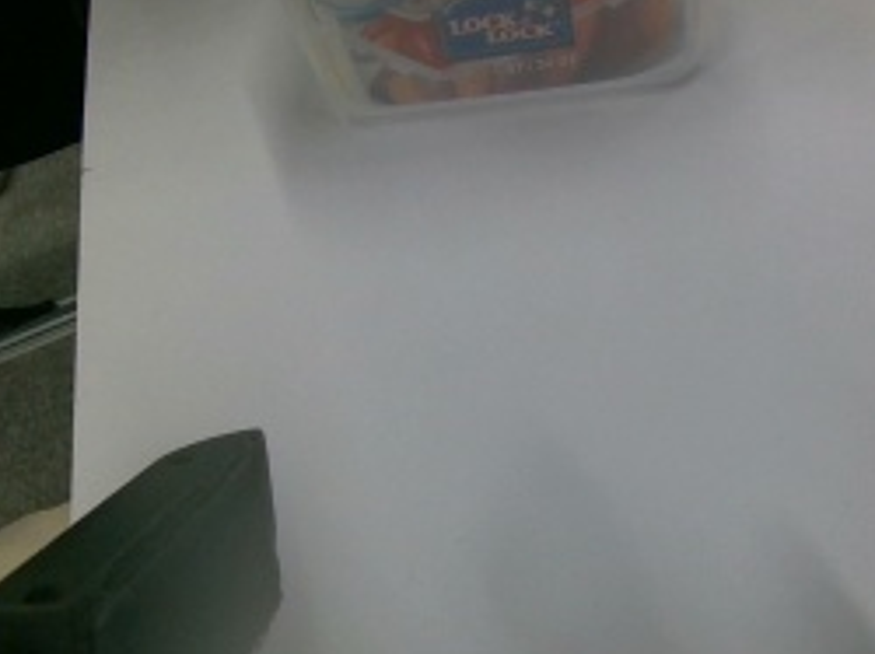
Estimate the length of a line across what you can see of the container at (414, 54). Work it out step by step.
Physical span ≈ 11.0 cm
Edge pixels: (313, 55), (694, 55)
Span in pixels = 694 - 313 = 381 px
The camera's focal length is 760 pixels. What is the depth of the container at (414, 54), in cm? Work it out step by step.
Distance = focal length × physical span / span in pixels = 760 × 11.0 / 381 = 21.9 cm
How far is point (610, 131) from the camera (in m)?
0.212
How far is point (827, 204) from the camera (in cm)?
18.2
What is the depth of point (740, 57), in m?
0.219
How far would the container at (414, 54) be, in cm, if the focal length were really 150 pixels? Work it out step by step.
Distance = focal length × physical span / span in pixels = 150 × 11.0 / 381 = 4.3 cm
